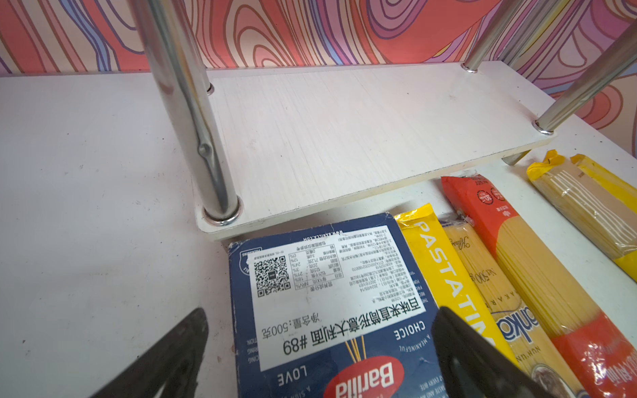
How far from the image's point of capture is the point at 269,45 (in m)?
0.447

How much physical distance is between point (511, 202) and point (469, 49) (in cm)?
49.2

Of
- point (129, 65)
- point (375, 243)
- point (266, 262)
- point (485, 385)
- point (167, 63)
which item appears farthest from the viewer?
point (129, 65)

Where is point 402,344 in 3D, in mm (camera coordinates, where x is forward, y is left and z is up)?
(150, -55, -88)

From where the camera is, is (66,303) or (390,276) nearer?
(390,276)

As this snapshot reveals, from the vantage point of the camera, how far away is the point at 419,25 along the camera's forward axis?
0.523m

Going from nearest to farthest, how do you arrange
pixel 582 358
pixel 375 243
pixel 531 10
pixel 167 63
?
pixel 167 63, pixel 375 243, pixel 582 358, pixel 531 10

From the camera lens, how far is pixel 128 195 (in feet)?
0.833

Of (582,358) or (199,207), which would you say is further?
(582,358)

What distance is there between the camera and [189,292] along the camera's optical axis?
0.695 ft

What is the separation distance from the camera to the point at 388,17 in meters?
0.486

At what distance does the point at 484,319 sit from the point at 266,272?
0.195m

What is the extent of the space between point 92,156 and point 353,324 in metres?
0.345

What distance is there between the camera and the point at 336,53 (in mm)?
507

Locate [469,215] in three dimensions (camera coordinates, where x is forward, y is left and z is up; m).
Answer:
(0.291, -0.193, -0.019)

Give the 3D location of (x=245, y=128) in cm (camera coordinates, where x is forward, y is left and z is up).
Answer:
(24.5, 7.9, 7.1)

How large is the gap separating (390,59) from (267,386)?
64.2 cm

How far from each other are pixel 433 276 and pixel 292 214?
145 mm

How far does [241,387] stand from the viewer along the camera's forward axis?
127 mm

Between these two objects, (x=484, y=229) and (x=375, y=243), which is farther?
(x=484, y=229)

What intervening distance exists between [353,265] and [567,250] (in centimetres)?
35.7

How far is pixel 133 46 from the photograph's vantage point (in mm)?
371

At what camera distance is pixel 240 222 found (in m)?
0.185
